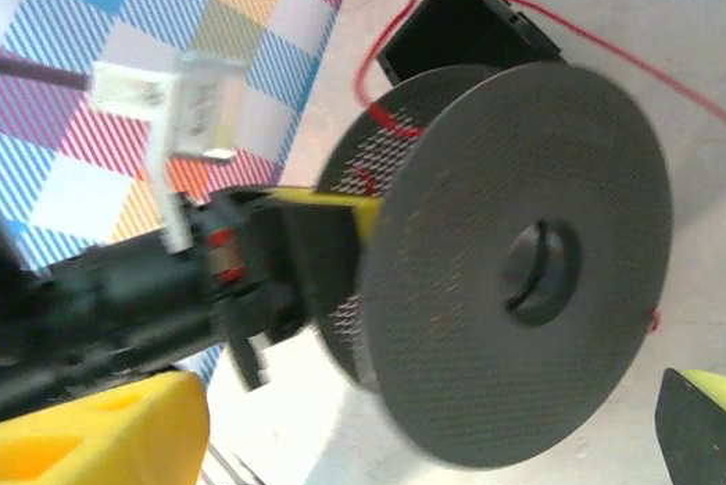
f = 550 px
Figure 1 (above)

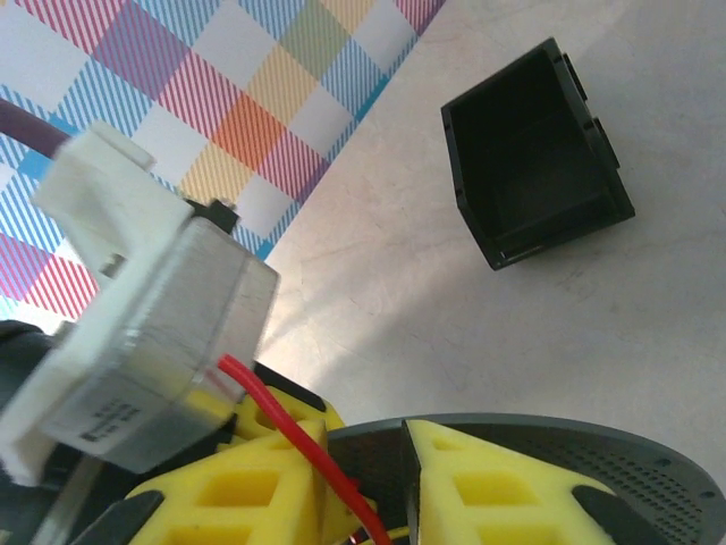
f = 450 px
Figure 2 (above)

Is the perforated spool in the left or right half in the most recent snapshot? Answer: right
